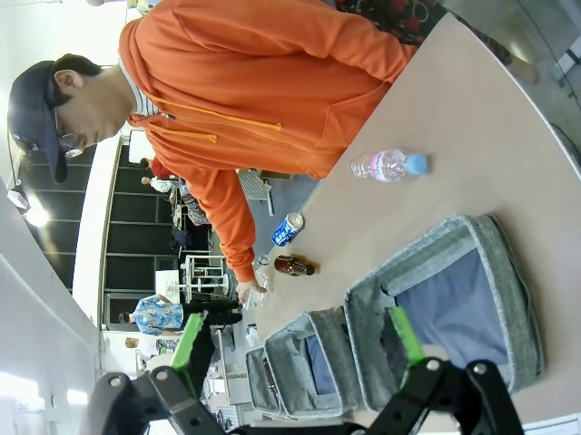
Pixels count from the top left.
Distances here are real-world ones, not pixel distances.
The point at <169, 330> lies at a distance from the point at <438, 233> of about 4.75 metres.
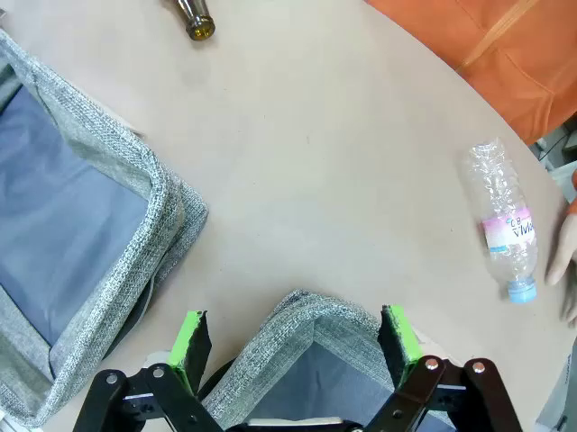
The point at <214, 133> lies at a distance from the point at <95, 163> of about 0.11 metres.
